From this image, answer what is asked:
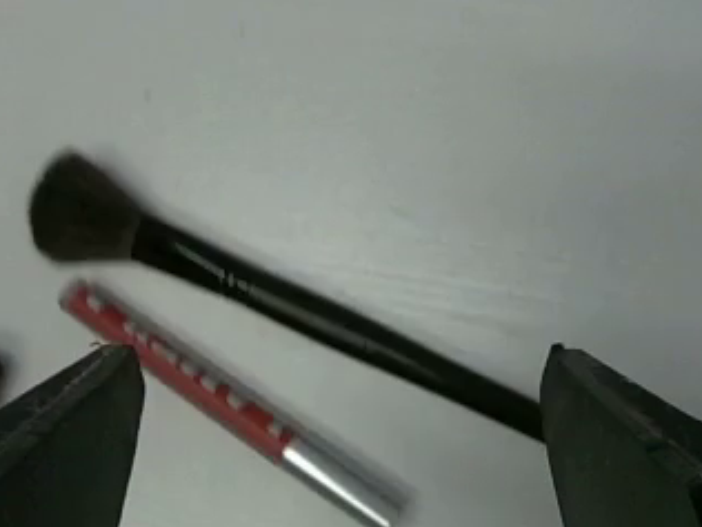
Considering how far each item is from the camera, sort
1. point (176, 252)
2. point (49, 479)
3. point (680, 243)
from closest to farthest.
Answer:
point (49, 479)
point (680, 243)
point (176, 252)

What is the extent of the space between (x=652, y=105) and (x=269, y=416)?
15.3 cm

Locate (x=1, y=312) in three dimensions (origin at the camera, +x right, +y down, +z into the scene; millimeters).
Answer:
(-123, 17, 305)

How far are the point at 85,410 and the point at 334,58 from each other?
0.194 meters

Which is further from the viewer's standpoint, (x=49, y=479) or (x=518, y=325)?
(x=518, y=325)

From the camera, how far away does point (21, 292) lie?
304mm

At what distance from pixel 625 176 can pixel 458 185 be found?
5.1 cm

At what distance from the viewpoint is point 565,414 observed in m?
0.133

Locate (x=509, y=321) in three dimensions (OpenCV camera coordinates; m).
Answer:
(0.049, 0.018, 0.272)

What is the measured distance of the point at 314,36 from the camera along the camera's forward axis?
0.959ft

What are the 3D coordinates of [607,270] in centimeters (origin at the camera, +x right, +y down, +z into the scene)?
(7.8, 0.2, 26.8)

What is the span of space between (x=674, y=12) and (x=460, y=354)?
0.412 feet

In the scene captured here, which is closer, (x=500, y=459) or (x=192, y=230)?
(x=500, y=459)

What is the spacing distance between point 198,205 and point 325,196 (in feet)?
0.143

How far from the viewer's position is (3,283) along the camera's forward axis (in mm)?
306

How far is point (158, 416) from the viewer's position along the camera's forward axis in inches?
11.44

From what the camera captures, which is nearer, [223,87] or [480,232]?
[480,232]

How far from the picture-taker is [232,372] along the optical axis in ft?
0.941

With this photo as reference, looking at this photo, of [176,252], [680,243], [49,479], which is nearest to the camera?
[49,479]

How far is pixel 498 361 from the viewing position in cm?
27.2

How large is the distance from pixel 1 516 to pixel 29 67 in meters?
0.253

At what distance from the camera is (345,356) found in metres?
0.281

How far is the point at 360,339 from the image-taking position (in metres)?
0.271
